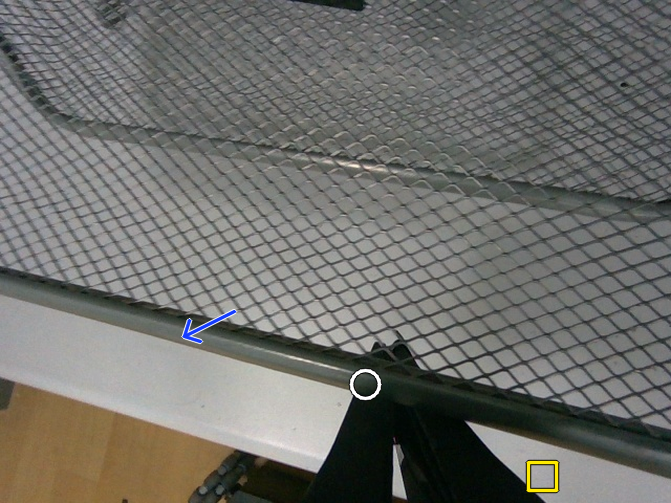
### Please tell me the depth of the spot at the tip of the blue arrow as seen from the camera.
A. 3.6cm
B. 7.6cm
B

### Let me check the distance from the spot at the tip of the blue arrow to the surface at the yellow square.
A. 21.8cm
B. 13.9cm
B

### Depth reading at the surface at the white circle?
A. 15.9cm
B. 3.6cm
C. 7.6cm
C

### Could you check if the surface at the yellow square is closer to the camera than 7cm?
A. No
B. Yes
A

